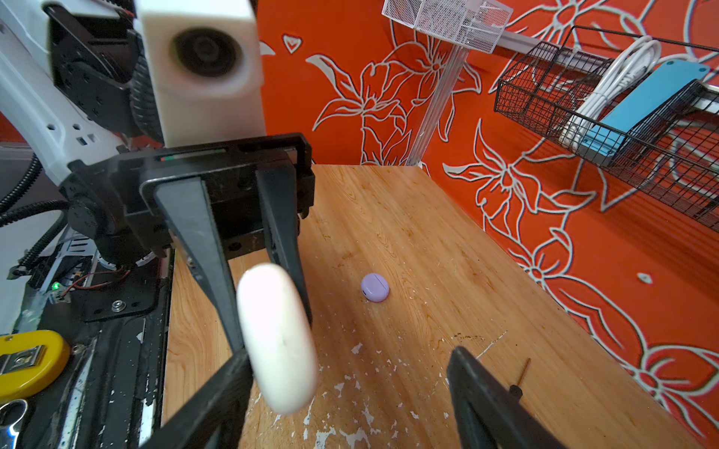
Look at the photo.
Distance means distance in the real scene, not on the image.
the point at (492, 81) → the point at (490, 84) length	0.8 centimeters
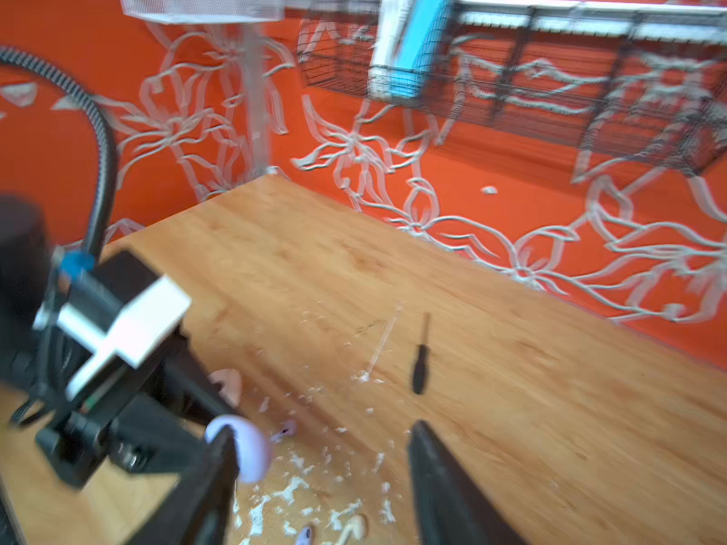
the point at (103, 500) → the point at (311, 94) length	77.7 centimeters
